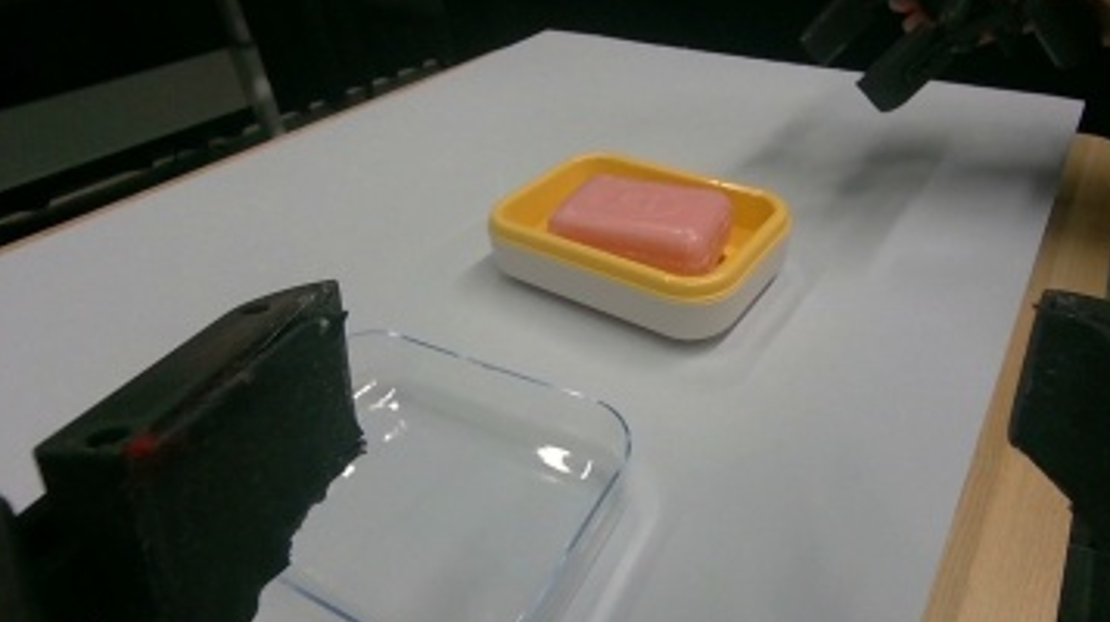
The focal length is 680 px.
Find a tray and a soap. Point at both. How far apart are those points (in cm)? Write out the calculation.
Tray: pixel (458, 505), depth: about 23.1 cm
Soap: pixel (645, 222), depth: about 30.2 cm
Offset in the image plane: about 12.3 cm
Depth offset = 30.2 - 23.1 = 7.1 cm
Straight-line distance = sqrt(offset in the image plane^2 + depth offset^2) = sqrt(12.3^2 + 7.1^2) = 14.2 cm
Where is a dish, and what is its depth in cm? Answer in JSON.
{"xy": [645, 293], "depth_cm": 28.4}
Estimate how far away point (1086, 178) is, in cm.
41.4
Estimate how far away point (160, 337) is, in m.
0.317
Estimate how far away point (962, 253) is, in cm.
34.7
